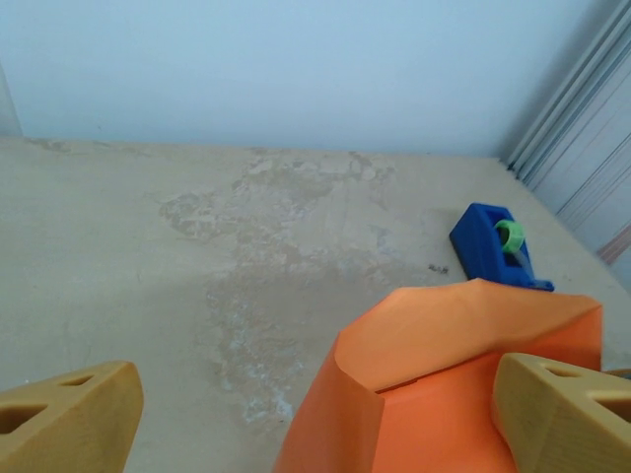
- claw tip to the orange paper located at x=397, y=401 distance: 4 inches
